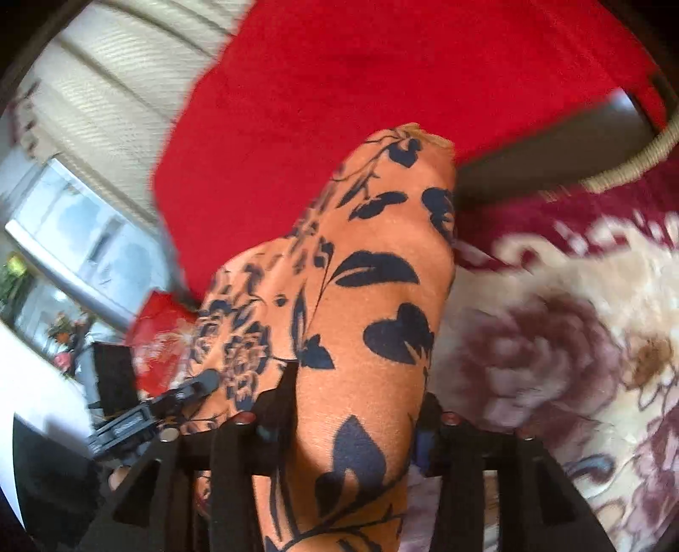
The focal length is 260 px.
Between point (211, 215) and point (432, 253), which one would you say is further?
point (211, 215)

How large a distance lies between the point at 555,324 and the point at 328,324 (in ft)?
0.639

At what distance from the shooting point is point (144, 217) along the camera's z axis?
1.079 m

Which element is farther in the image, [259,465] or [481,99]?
[481,99]

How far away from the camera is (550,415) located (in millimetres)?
132

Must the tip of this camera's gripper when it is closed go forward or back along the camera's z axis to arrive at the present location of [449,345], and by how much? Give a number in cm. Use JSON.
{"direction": "forward", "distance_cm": 9.0}

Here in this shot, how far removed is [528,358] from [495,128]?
0.839ft

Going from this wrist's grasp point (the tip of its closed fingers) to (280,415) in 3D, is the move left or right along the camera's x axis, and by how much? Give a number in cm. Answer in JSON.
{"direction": "left", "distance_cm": 2.2}

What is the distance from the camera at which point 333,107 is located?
314 mm

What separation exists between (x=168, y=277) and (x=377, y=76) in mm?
1345

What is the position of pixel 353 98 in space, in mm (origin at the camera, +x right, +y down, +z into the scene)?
(12, -283, 293)

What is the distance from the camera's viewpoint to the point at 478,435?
0.068m

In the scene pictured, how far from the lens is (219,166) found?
1.624 feet

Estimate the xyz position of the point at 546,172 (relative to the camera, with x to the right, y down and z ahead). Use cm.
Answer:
(23.6, -14.6, 21.1)

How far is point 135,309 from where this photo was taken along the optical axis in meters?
1.107

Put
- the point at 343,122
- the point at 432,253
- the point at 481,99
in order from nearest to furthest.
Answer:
the point at 432,253 < the point at 481,99 < the point at 343,122

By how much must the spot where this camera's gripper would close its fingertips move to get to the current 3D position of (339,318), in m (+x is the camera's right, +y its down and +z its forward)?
(-0.003, -0.029, -0.037)

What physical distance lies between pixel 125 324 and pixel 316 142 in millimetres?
1518

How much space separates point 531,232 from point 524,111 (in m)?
0.149

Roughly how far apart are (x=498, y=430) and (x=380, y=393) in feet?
0.468

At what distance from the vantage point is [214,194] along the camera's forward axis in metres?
0.544

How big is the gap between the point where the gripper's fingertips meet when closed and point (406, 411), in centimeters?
5.3

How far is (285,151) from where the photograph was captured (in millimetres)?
394

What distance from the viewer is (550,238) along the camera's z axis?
0.672 feet

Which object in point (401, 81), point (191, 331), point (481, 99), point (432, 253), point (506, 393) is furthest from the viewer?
point (191, 331)

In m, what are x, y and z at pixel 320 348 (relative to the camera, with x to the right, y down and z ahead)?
(-0.008, 0.018, 0.091)
